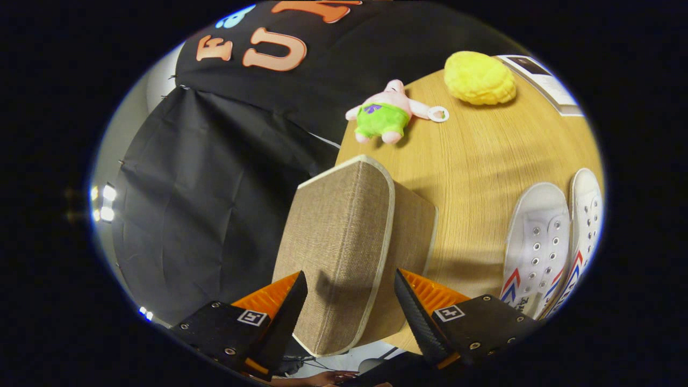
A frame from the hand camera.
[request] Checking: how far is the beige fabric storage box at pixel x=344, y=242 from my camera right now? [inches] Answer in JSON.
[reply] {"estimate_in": 6.8}
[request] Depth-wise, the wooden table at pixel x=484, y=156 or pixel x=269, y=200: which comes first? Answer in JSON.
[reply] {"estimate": "wooden table at pixel x=484, y=156"}
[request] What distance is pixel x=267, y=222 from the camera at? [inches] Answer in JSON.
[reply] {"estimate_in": 34.4}
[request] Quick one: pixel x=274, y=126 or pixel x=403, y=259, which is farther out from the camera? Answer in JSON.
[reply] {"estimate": "pixel x=274, y=126"}
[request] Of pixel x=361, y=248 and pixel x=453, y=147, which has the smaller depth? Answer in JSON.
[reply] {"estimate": "pixel x=361, y=248"}
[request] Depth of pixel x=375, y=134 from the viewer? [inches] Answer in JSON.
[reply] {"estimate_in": 16.8}
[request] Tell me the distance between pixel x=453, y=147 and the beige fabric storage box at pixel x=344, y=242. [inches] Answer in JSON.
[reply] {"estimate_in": 11.6}
